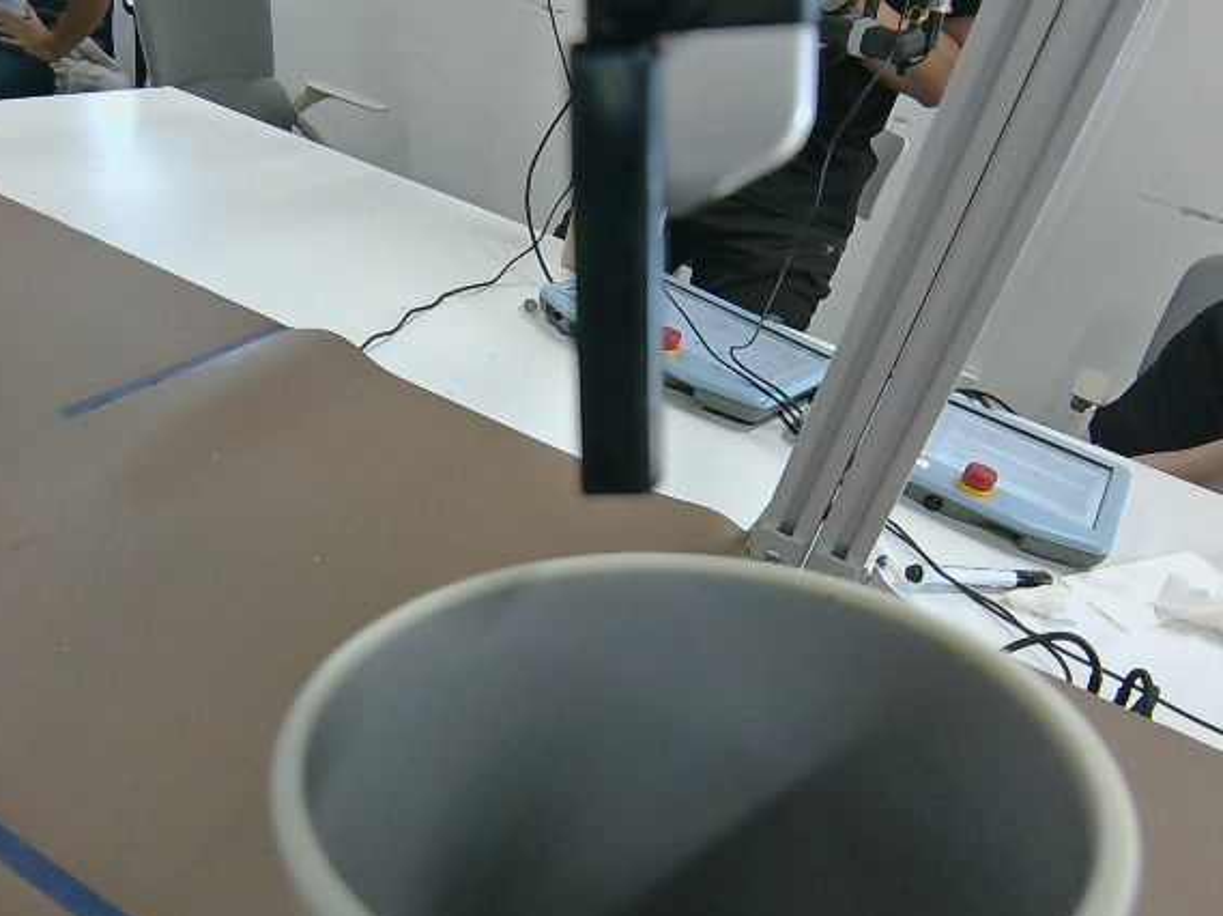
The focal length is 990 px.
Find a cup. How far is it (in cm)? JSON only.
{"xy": [648, 794], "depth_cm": 14.8}
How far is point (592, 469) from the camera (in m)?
0.137
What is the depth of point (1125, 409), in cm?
140.0
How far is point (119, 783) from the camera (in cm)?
37.3
